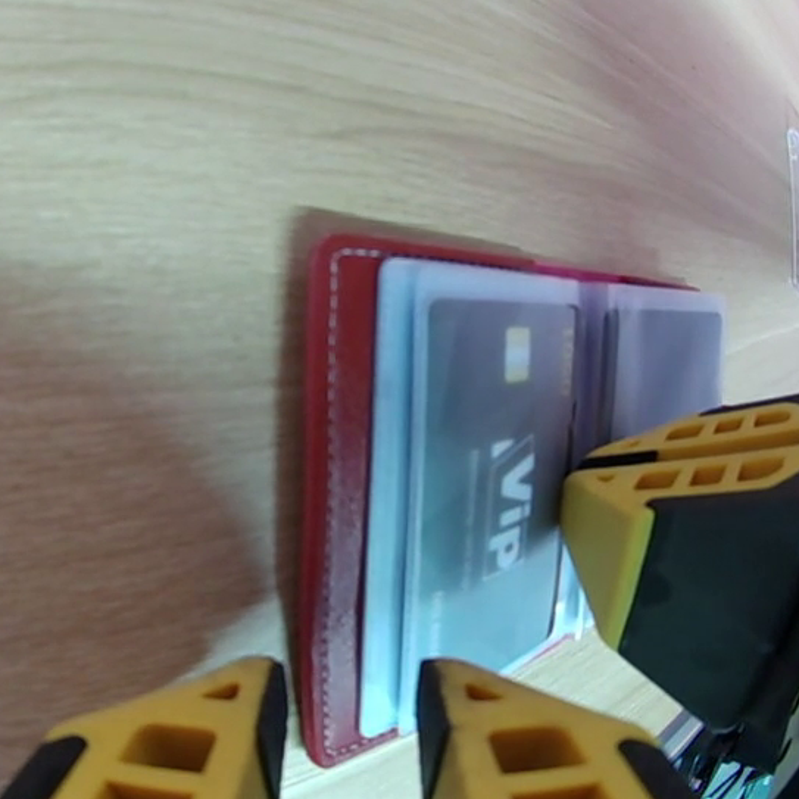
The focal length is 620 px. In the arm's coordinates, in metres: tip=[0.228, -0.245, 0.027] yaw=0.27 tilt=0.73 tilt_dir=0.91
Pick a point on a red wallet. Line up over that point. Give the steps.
Red wallet: pixel (345, 258)
Where the gripper would land: (300, 643)
Gap right in the image: about 0.007 m
Gap up in the image: about 0.067 m
Image right, in the arm's axes = (cos(yaw), sin(yaw)) = (cos(0.27), sin(0.27)) = (0.964, 0.267)
Image up, in the arm's axes = (-sin(yaw), cos(yaw)) = (-0.267, 0.964)
Move = gap right * image right + gap up * image up = 0.007 * (0.964, 0.267) + 0.067 * (-0.267, 0.964) = (-0.011, 0.066) m
New position = tip + move = (0.228, -0.245) + (-0.011, 0.066) = (0.217, -0.179) m
Length of the move = sqrt((-0.011)^2 + 0.066^2) = 0.067 m
Lined up to begin with (within 0.02 m)? 0.067 >= 0.02, so no
